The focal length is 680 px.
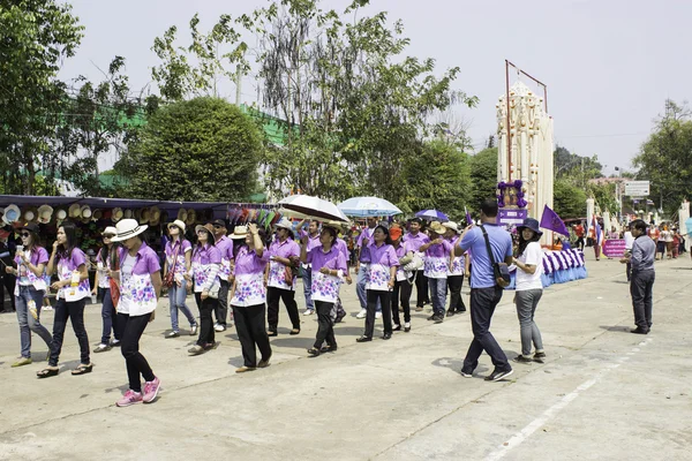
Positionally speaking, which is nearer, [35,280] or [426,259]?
[35,280]

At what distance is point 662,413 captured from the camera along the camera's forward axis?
5805 millimetres

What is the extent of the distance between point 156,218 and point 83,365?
844 centimetres

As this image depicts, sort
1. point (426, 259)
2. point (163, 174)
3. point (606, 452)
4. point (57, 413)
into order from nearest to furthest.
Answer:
point (606, 452) → point (57, 413) → point (426, 259) → point (163, 174)

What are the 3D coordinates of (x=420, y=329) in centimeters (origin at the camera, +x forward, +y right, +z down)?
(1054, 115, 152)

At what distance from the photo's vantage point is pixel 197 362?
8109 mm

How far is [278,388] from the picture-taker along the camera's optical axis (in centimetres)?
673

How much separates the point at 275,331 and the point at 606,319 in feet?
18.4

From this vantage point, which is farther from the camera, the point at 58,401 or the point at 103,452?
the point at 58,401

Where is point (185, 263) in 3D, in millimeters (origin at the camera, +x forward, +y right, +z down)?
(9633, -2268, 463)

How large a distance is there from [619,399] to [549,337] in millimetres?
3470

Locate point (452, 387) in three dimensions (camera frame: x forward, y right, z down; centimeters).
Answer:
(673, 105, 155)

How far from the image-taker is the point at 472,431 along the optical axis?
17.3 feet

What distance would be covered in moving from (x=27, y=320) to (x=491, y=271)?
17.4 feet

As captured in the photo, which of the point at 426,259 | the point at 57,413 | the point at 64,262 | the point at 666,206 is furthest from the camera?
the point at 666,206

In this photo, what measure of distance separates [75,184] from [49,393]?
570 inches

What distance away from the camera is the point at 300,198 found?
827 centimetres

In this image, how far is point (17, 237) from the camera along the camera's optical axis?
1405 centimetres

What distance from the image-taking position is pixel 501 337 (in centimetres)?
973

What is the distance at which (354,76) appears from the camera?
67.1 feet

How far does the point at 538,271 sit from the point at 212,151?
42.5ft

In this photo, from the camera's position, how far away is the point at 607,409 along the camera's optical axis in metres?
5.91

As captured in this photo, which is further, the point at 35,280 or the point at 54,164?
the point at 54,164
